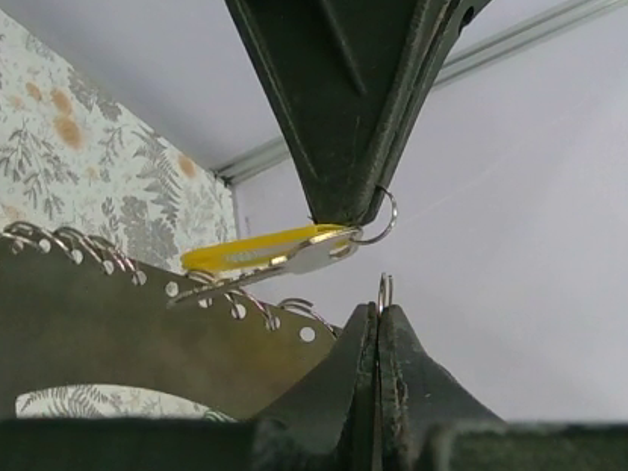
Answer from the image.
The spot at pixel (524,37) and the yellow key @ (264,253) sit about 89.3 cm from each other.
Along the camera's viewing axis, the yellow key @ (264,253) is 15.7 cm out.
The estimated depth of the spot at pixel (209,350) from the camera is 16.2 cm.
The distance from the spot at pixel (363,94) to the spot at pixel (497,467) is 13.5 cm.
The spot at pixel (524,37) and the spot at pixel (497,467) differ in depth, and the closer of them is the spot at pixel (497,467).
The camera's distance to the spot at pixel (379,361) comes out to 10.7 cm.
